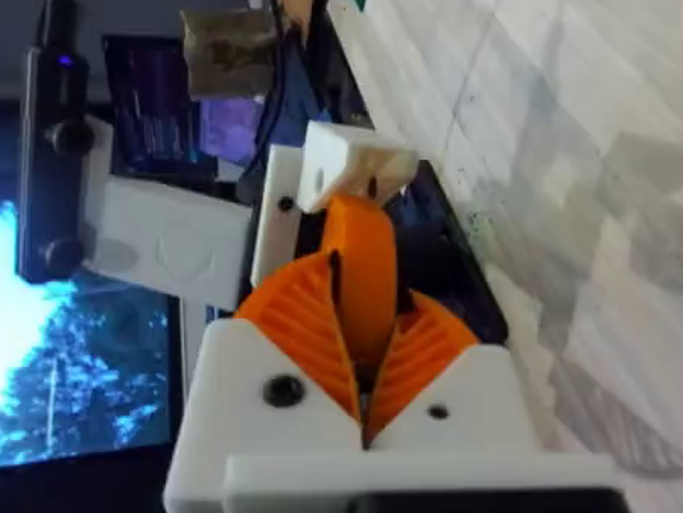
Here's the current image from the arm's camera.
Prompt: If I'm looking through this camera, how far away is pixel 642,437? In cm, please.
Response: 29.1 centimeters

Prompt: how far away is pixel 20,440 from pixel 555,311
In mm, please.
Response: 3213 millimeters

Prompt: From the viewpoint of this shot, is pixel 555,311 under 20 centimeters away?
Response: nope

